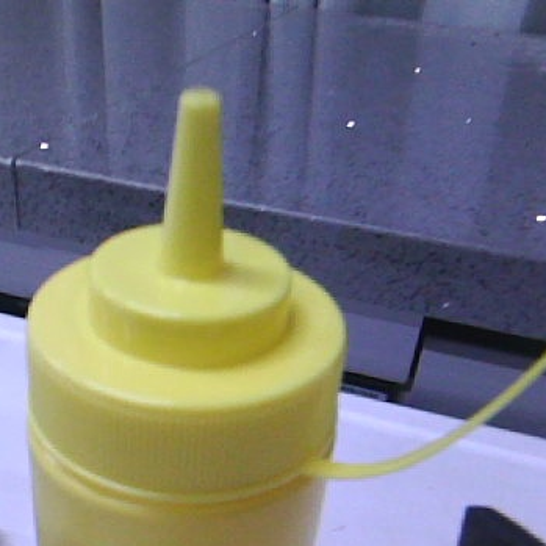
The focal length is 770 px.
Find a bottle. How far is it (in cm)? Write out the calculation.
Location: (185, 517)
Opposite edges: (28, 420), (335, 420)
Size in pixels = 335 − 28 = 307 px
True size ≈ 5.7 cm
Depth = focal length × true size ÷ size in pixels = 770 × 5.7 ÷ 307 = 14.3 cm
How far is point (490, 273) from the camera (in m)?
0.352
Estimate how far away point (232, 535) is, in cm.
13.8
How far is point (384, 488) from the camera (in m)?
0.353
